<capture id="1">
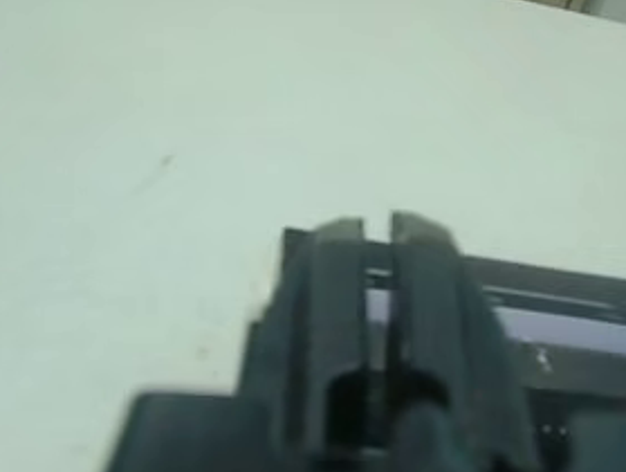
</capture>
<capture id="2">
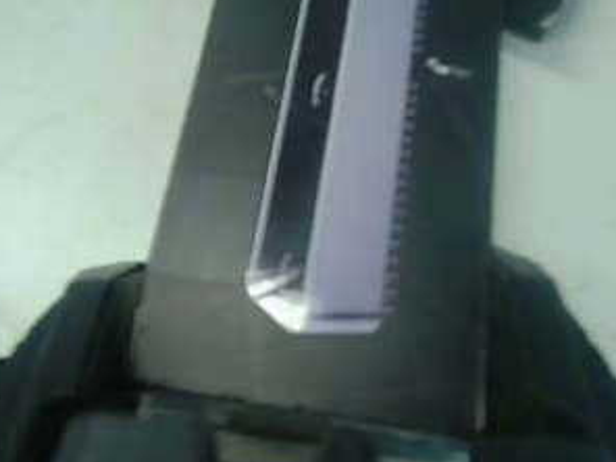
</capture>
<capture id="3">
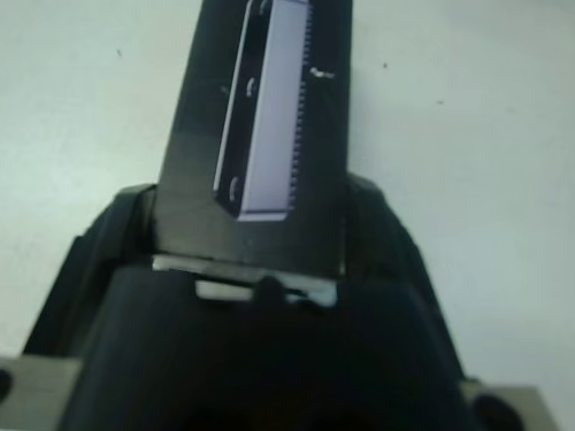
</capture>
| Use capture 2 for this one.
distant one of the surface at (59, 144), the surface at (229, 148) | The surface at (59, 144). |
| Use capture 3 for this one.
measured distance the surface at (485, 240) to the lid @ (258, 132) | 0.114 m. |
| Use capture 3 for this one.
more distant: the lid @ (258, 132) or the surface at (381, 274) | The lid @ (258, 132). |
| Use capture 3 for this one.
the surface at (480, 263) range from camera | 0.154 m. |
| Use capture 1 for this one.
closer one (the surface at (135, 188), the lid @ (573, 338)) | The lid @ (573, 338). |
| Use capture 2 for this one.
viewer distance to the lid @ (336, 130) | 0.107 m. |
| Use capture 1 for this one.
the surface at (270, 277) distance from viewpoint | 0.204 m. |
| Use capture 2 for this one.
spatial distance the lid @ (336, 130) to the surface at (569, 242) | 0.065 m. |
